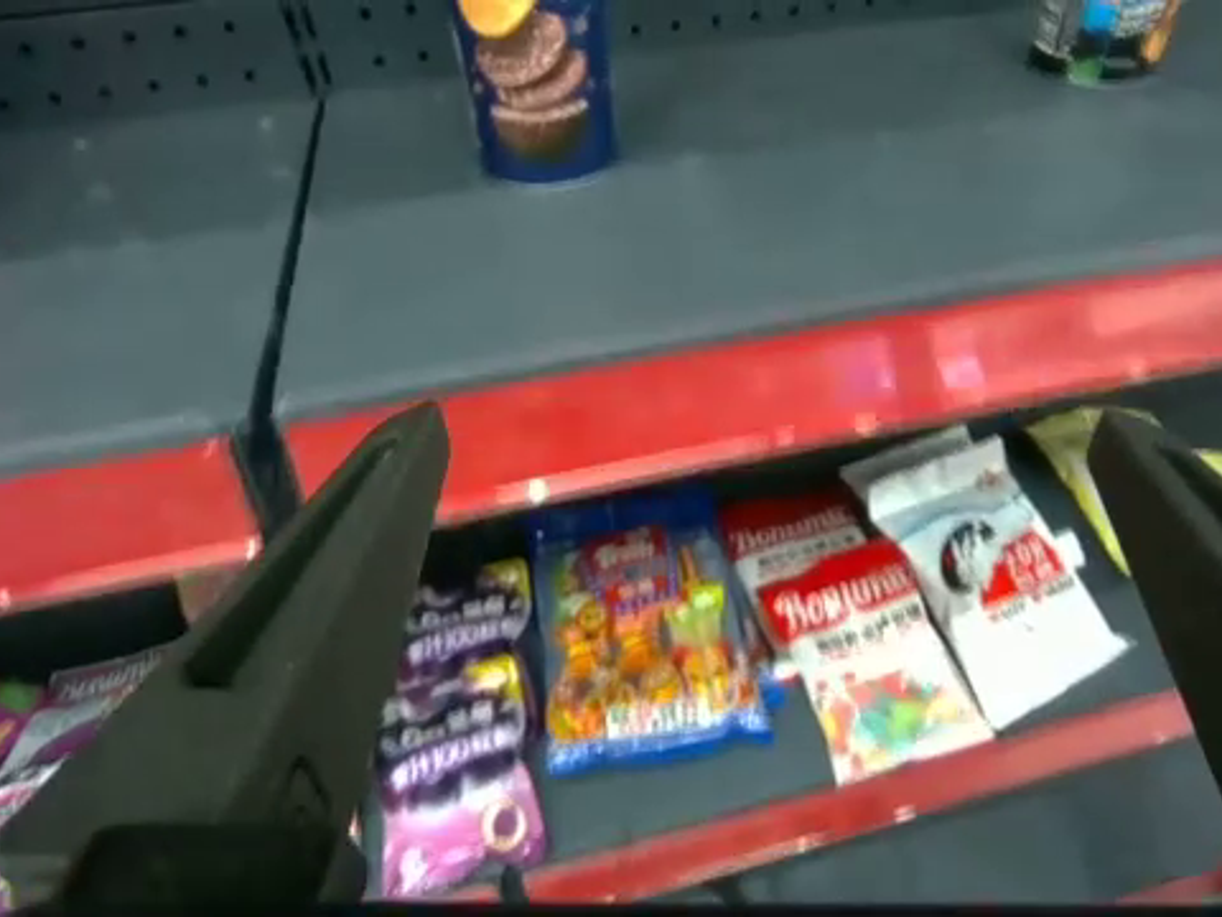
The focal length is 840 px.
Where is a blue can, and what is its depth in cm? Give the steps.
Position in the image: (535, 52)
Edges: (471, 94), (608, 82)
Size in the image = √((608 − 471)² + (94 − 82)²) = 138 px
Real size ≈ 5.7 cm
Depth = focal length × real size / size in the image = 840 × 5.7 / 138 = 34.7 cm
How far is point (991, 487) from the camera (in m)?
0.698
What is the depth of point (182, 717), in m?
0.071
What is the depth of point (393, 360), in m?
0.279
